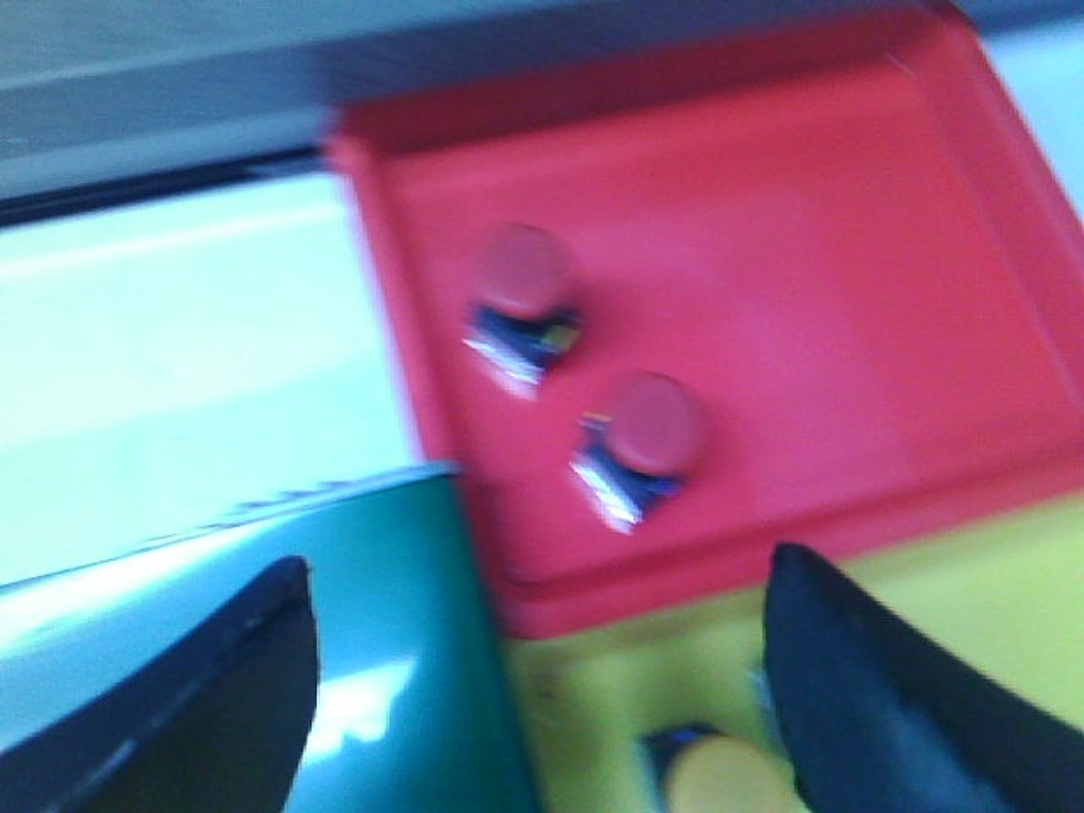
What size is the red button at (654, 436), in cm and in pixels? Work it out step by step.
Physical size ≈ 3.5 cm
Edges: (646, 472), (668, 378)
Size in pixels = √((668 − 646)² + (472 − 378)²) = 97 px
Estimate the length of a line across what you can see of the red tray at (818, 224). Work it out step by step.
Physical size ≈ 31.5 cm
Edges: (411, 384), (1064, 203)
Size in pixels = √((1064 − 411)² + (384 − 203)²) = 678 px
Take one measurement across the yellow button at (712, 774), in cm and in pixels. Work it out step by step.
Physical size ≈ 3.5 cm
Edges: (668, 774), (779, 774)
Size in pixels = 779 − 668 = 111 px
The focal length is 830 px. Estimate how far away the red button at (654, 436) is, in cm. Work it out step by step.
Distance from the camera = focal length × physical size ÷ size in pixels = 830 × 3.5 ÷ 97 = 29.9 cm
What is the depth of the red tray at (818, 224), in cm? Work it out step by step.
Distance from the camera = focal length × physical size ÷ size in pixels = 830 × 31.5 ÷ 678 = 38.6 cm
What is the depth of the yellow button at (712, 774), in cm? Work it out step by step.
Distance from the camera = focal length × physical size ÷ size in pixels = 830 × 3.5 ÷ 111 = 26.2 cm
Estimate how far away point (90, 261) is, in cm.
38.5
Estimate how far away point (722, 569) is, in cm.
32.9
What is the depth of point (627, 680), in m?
0.343
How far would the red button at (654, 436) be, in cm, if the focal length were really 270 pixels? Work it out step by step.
Distance from the camera = focal length × physical size ÷ size in pixels = 270 × 3.5 ÷ 97 = 9.7 cm
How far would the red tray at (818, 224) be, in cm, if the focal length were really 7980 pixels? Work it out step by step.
Distance from the camera = focal length × physical size ÷ size in pixels = 7980 × 31.5 ÷ 678 = 370.8 cm
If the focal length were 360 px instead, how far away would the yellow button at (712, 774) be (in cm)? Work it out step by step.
Distance from the camera = focal length × physical size ÷ size in pixels = 360 × 3.5 ÷ 111 = 11.4 cm
